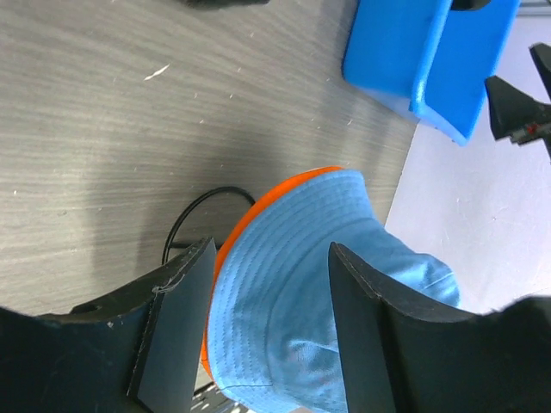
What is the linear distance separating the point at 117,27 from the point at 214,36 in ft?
0.291

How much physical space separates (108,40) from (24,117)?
77 millimetres

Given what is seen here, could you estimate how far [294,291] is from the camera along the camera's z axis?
249 millimetres

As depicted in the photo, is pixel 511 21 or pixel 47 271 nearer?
pixel 47 271

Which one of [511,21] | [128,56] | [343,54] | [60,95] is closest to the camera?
[60,95]

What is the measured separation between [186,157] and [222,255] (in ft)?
0.343

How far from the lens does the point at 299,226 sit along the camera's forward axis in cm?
27.4

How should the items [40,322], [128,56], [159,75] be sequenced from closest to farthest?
[40,322]
[128,56]
[159,75]

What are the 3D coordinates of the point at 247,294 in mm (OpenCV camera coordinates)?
(-22, 68, 263)

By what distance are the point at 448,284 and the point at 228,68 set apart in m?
0.269

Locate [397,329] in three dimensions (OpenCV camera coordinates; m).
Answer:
(0.025, 0.025, 0.068)

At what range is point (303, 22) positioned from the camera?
0.380 m

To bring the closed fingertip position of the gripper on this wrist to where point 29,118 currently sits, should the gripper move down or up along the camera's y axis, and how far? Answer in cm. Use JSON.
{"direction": "up", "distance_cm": 7.4}

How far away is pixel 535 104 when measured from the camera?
442mm

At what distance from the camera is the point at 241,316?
0.262 meters

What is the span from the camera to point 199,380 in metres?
0.443

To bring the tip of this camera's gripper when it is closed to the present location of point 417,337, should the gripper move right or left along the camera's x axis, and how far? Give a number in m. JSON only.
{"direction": "right", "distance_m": 0.027}

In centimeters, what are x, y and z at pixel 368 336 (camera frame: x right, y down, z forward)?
(2.4, 3.3, 8.6)

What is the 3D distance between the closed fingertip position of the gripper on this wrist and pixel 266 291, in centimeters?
12.0

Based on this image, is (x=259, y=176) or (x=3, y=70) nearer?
(x=3, y=70)

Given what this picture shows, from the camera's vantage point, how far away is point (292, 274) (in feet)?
0.839

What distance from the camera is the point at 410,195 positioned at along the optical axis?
845mm

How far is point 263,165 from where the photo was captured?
40.5 cm

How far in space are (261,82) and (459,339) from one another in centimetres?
35.0

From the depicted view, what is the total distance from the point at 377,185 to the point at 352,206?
1.451 ft

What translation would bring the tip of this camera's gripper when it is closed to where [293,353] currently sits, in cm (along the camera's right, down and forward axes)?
(1.5, 8.7, 9.0)
